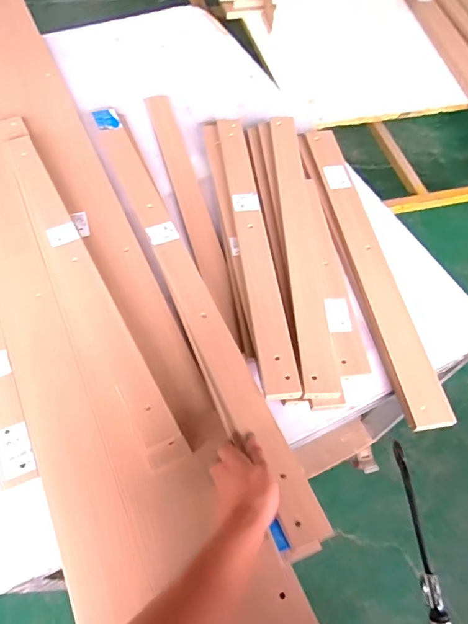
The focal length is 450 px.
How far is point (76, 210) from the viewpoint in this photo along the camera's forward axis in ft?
2.726

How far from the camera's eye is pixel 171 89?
104.8 centimetres

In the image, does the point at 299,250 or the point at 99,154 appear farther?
the point at 99,154

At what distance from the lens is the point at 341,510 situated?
1.228m

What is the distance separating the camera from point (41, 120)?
3.090 ft

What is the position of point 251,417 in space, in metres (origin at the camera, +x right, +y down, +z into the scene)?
(0.023, 0.137, 0.592)

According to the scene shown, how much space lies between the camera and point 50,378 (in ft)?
2.163

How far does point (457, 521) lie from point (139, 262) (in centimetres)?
112.0

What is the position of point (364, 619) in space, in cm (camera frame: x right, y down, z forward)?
(31.0, 73.4, 108.4)

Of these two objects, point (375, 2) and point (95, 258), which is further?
point (375, 2)

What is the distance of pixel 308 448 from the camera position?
1.161 metres

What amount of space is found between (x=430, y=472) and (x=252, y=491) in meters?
1.021

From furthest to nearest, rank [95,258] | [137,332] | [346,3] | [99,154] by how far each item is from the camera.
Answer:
[346,3] → [99,154] → [95,258] → [137,332]

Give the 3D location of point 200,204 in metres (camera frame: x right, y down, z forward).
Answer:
(-0.063, -0.202, 0.852)

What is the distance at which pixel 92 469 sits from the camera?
1.954 feet

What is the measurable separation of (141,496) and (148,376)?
154 mm

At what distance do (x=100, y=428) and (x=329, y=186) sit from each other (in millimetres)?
588

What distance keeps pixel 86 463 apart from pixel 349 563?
854 mm

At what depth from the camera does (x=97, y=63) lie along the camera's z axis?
109.4cm

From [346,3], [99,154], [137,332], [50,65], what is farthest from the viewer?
[346,3]

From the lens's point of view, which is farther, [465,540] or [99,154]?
[465,540]

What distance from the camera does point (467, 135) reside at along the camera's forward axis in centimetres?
176.5

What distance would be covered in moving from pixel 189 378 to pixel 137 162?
17.47 inches
